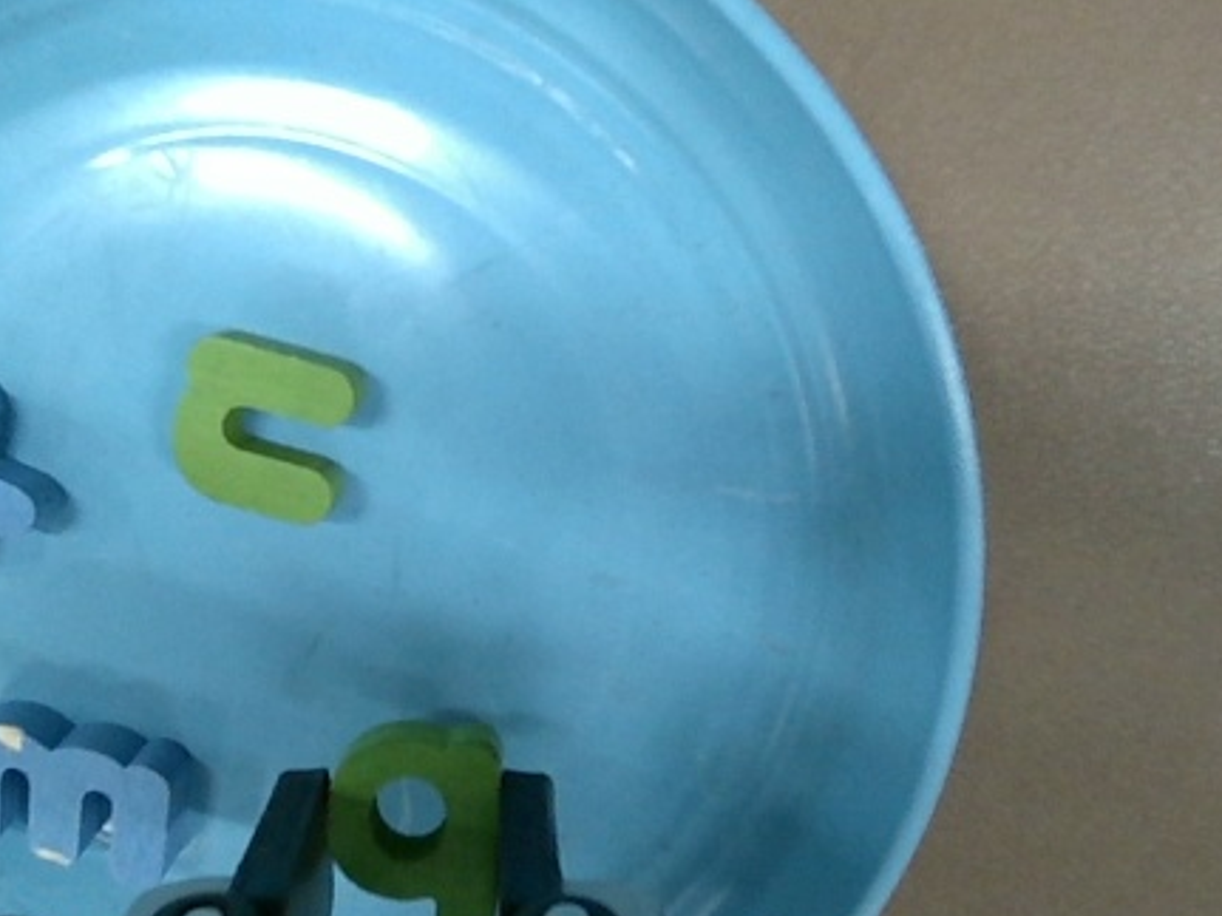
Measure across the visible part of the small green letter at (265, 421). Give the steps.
Actual size ~ 2.4 cm
Endpoints: (246, 509), (282, 345)
Apparent size = sqrt((282 - 246)**2 + (509 - 345)**2) = 168 px
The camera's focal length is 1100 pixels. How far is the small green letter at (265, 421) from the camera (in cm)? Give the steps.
Depth = focal length * actual size / apparent size = 1100 * 2.4 / 168 = 15.7 cm
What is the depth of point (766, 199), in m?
0.135
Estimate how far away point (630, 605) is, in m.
0.161
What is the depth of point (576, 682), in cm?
16.4
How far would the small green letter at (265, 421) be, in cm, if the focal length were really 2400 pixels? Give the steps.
Depth = focal length * actual size / apparent size = 2400 * 2.4 / 168 = 34.3 cm
